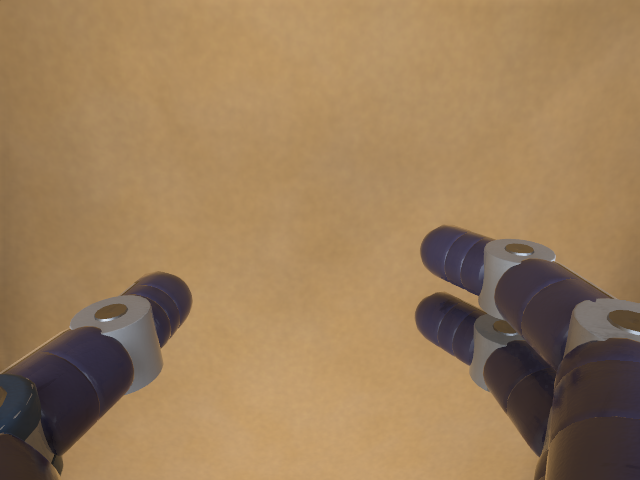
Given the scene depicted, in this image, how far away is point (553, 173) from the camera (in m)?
0.23

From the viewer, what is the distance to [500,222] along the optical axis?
24.3cm

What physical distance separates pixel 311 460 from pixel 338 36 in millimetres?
291

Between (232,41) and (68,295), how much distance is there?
181 millimetres

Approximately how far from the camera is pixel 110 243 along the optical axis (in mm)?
239

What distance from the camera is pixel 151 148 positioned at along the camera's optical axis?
22.0 centimetres

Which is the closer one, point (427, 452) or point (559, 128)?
point (559, 128)

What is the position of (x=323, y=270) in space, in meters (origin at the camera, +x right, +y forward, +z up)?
(0.002, 0.251, -0.019)

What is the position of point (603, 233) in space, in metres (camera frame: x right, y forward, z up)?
(0.173, 0.248, 0.004)

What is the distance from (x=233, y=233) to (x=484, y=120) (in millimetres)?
154

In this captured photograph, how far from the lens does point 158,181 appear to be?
22.7 centimetres

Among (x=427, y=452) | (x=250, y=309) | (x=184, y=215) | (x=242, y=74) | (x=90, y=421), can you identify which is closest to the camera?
(x=90, y=421)

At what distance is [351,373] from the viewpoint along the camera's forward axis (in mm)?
281

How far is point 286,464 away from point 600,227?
27.4cm

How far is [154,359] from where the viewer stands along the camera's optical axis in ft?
0.34

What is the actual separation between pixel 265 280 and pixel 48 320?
0.14 metres

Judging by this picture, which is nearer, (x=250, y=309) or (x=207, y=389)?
(x=250, y=309)

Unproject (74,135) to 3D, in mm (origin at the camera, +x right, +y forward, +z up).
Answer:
(-131, 216, 56)

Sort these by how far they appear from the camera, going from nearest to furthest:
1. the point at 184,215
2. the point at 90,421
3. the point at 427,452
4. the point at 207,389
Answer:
the point at 90,421
the point at 184,215
the point at 207,389
the point at 427,452

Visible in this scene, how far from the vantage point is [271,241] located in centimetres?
24.2

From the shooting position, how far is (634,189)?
23.8 cm

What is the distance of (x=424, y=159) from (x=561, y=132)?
7.6 cm
